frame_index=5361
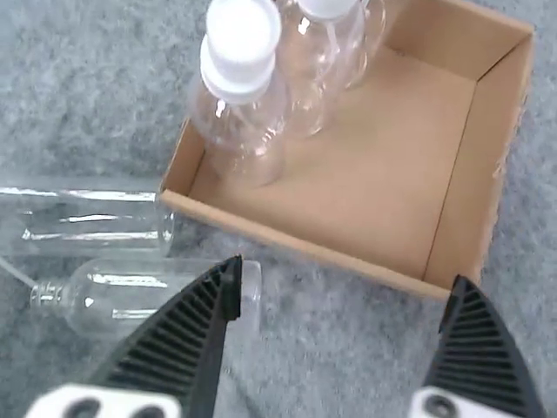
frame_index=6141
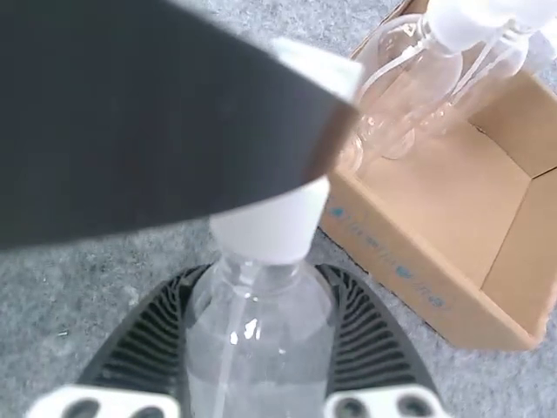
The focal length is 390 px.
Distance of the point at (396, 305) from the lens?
0.229 metres

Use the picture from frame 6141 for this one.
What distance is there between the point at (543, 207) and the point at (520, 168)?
0.042 metres

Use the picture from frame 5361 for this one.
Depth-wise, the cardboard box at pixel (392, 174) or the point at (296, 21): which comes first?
the point at (296, 21)

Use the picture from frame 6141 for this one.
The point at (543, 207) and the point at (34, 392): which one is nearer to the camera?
the point at (34, 392)

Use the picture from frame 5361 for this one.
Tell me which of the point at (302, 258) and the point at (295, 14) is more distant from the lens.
the point at (302, 258)

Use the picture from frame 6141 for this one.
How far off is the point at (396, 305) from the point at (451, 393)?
0.058 metres

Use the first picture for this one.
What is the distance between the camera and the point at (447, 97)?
0.266 metres

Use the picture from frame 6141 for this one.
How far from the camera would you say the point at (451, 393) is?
0.225 metres

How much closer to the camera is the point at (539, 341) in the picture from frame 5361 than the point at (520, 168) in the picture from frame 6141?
0.042 metres

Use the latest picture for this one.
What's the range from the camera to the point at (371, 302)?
0.111 metres

